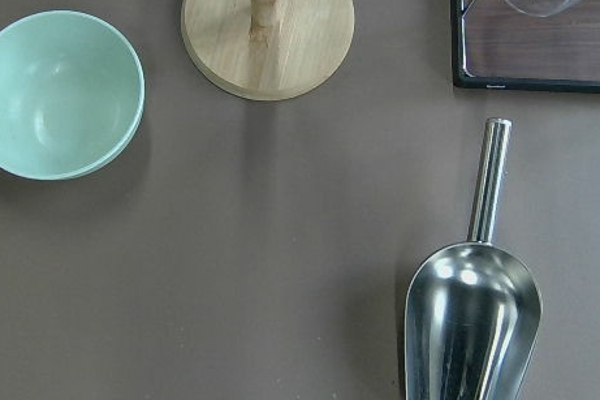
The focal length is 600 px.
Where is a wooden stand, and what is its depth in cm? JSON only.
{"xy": [268, 7], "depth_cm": 48.1}
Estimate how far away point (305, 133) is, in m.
0.504
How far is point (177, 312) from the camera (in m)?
0.467
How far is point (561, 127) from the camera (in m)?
0.506
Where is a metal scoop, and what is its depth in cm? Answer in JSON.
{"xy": [474, 302], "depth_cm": 44.9}
